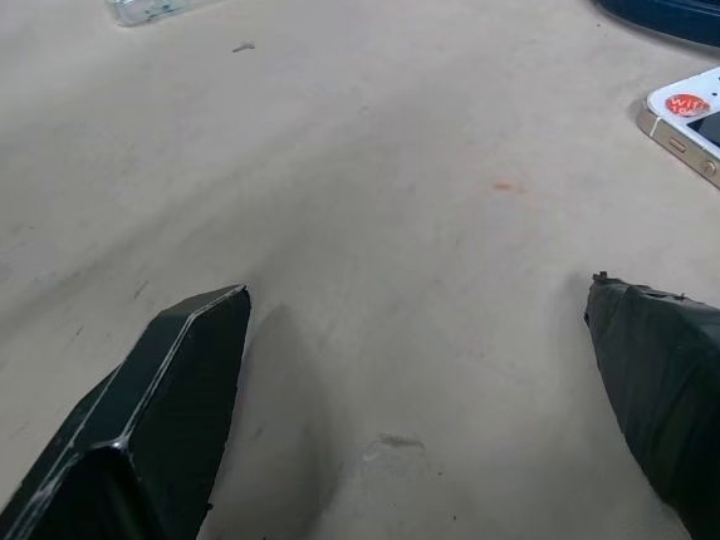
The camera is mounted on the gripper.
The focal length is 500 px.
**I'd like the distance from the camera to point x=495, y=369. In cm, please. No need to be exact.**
10

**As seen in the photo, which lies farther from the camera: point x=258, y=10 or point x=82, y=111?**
point x=258, y=10

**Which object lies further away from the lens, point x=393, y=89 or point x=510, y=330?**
point x=393, y=89

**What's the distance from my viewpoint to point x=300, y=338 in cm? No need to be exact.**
11

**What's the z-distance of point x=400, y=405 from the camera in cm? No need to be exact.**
9

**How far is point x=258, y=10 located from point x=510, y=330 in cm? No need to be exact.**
18

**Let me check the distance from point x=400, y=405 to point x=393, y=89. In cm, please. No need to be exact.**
11

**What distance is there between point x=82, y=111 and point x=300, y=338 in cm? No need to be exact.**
12

